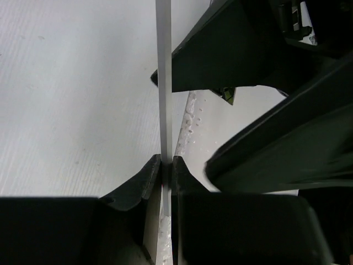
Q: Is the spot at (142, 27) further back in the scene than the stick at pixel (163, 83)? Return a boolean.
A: true
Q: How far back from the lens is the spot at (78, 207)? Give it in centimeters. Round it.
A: 4 cm
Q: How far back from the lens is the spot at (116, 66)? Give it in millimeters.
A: 282 mm
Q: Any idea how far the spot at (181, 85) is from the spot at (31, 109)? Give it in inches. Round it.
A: 7 in
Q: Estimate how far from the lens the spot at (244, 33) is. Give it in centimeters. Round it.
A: 12 cm
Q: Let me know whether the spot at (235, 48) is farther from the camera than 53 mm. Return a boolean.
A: true
